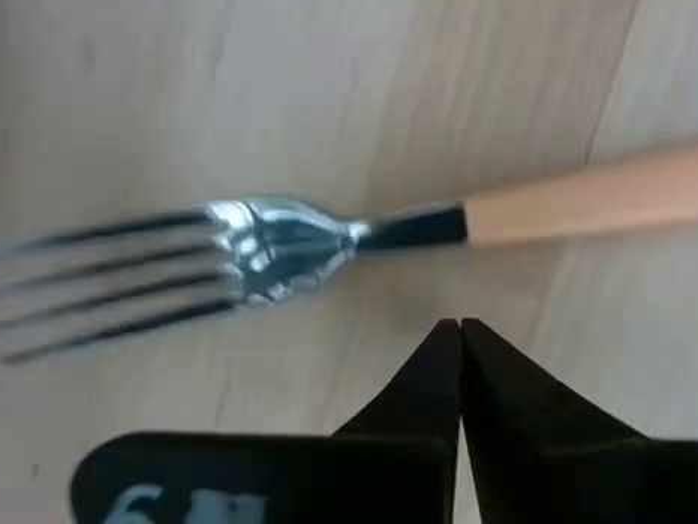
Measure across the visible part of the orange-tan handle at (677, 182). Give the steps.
Actual size ≈ 1.4 cm
Opposite edges: (673, 152), (683, 222)
Apparent size = sqrt((683 - 673)^2 + (222 - 152)^2) = 71 px
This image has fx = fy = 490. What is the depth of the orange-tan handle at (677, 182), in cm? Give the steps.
Distance from the camera = focal length * actual size / apparent size = 490 * 1.4 / 71 = 9.7 cm
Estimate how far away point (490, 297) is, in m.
0.11
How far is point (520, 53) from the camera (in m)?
0.10
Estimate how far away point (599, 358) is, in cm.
11.1
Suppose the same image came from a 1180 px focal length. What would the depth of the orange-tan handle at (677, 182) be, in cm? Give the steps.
Distance from the camera = focal length * actual size / apparent size = 1180 * 1.4 / 71 = 23.3 cm
